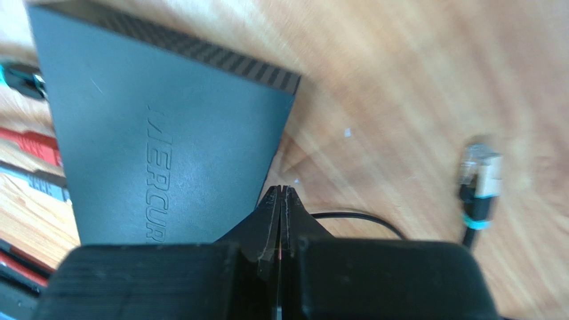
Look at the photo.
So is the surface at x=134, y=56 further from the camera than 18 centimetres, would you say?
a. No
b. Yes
a.
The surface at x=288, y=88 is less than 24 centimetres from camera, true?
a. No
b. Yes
b.
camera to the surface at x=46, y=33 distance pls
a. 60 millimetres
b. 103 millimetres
b.
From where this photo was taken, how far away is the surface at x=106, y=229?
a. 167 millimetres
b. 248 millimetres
a.
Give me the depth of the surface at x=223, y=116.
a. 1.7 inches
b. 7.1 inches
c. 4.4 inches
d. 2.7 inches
c.
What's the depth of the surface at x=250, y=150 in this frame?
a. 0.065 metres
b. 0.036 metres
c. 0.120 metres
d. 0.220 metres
c.
